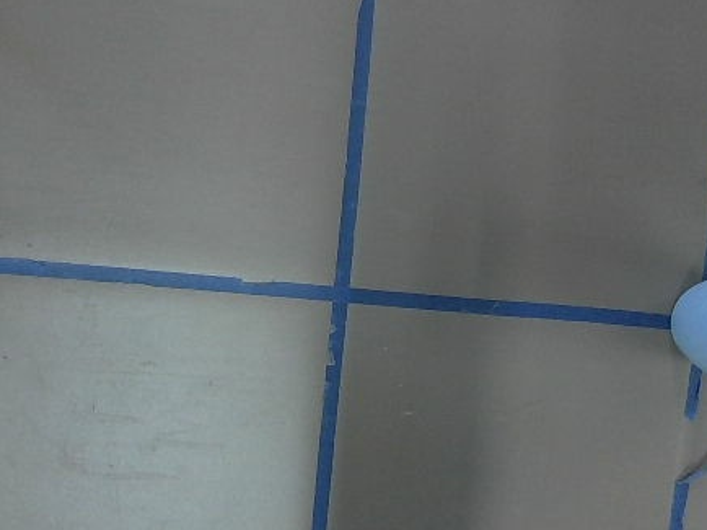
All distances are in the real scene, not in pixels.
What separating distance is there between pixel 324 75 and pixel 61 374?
0.251 metres

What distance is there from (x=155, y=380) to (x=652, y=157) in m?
0.349

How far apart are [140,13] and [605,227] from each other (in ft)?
1.052

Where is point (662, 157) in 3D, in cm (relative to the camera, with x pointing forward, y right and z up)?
(49.4, 19.8, 6.9)

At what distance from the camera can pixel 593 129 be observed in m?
0.491

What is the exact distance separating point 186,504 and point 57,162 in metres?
0.232

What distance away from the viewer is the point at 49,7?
46.7cm

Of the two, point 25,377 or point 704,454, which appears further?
point 704,454

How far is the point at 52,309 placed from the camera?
1.549 ft

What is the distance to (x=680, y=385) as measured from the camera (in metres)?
0.500

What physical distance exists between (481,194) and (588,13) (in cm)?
13.1

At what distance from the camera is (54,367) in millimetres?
473

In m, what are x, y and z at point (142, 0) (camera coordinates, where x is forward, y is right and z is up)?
(0.470, -0.129, 0.161)

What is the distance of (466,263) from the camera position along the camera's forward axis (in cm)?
48.8

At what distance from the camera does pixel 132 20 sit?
47.0 centimetres

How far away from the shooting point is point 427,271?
0.487 meters

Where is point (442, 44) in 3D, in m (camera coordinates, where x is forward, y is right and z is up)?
(0.483, 0.055, 0.137)

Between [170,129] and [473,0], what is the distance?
20.5 centimetres

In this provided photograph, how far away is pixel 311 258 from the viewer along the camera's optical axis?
482mm
